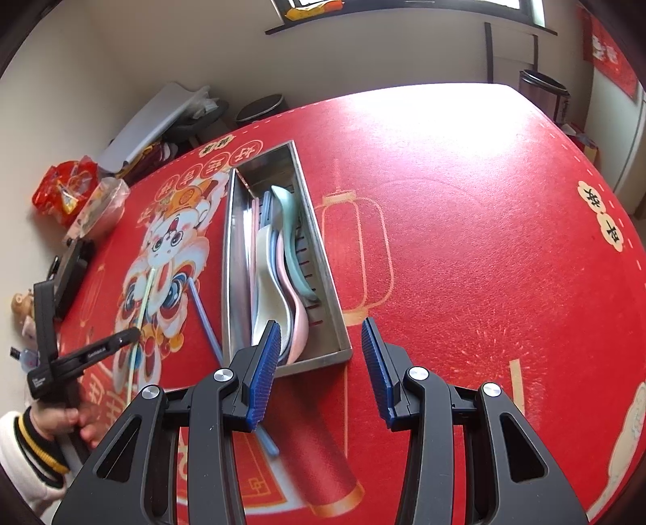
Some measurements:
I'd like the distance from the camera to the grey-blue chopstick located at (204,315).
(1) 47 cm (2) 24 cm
(2) 24 cm

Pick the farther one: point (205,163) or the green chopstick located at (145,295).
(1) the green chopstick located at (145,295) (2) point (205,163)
(2) point (205,163)

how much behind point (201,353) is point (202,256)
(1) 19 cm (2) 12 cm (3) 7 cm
(3) 7 cm

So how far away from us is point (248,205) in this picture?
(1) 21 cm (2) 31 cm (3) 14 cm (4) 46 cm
(2) 31 cm

